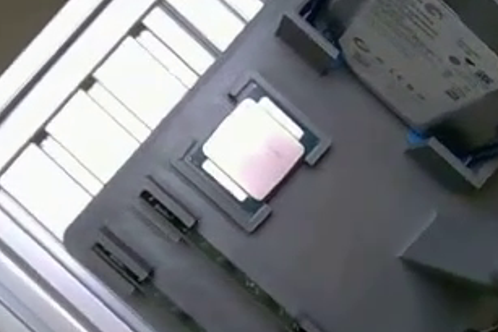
The real width of the square silver processor chip is roughly 1.9 in.
The picture puts the square silver processor chip at a depth of 12.9 in.
